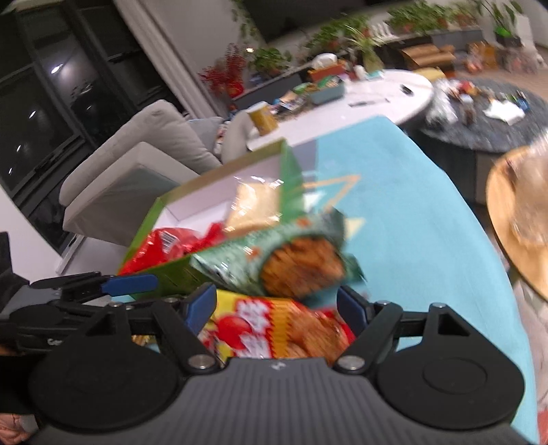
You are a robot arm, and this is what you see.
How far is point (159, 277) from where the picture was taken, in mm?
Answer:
~285 millimeters
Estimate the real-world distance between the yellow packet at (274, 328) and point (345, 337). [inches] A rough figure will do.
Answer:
~2 inches
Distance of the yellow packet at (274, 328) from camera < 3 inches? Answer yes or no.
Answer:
No
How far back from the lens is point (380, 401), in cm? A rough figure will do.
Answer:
~4 centimeters
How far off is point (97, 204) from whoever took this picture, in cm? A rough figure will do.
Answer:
~60 centimeters
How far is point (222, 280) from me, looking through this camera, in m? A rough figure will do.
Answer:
~0.21 meters
